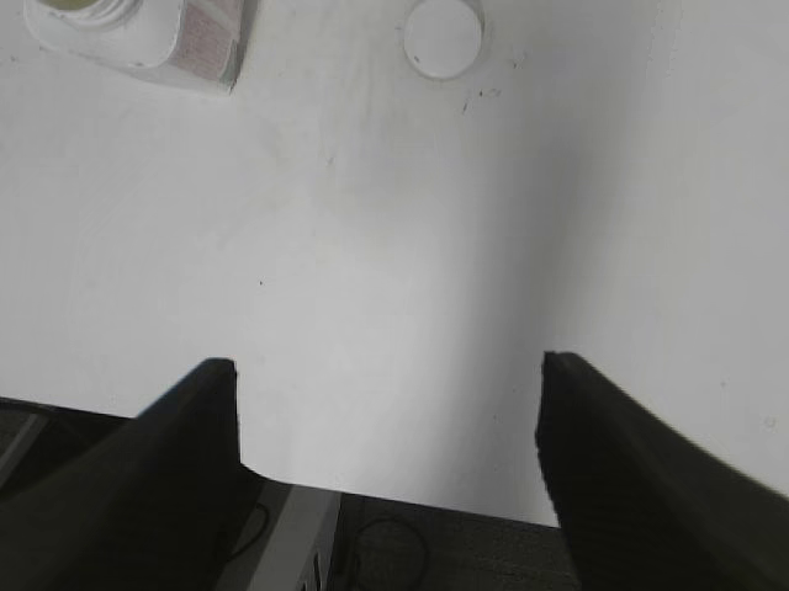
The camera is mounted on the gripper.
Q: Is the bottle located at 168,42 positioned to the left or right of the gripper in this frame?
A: Left
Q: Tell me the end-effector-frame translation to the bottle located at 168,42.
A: 78 mm left, 58 mm up and 140 mm forward
